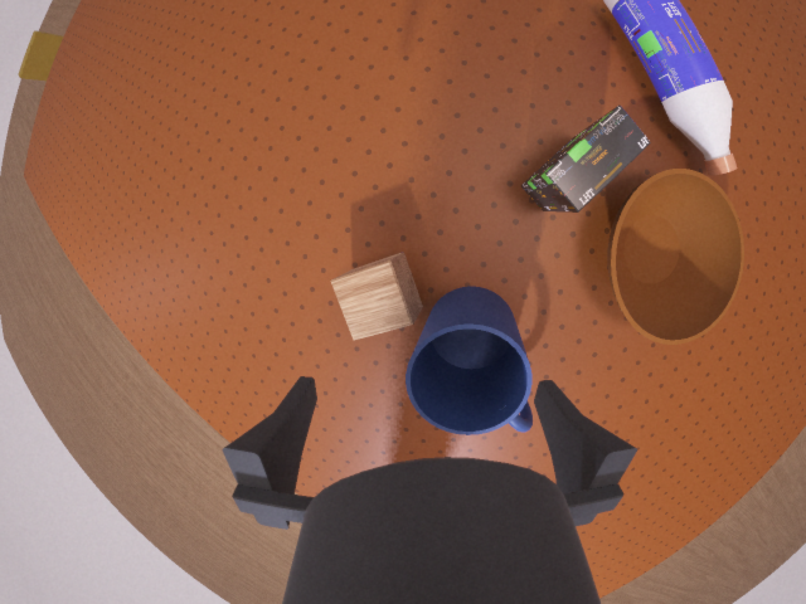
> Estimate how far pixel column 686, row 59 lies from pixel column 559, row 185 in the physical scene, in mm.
176 millimetres.
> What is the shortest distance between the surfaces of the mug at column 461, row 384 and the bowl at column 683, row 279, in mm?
77 millimetres.
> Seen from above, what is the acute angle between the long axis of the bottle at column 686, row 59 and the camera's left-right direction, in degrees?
65°.
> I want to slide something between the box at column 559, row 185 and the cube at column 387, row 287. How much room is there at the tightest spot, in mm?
114 millimetres.
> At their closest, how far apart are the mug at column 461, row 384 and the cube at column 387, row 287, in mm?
8 millimetres.
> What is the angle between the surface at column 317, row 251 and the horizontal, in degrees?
0°.
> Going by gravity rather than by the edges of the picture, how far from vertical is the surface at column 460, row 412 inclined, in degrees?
0°.
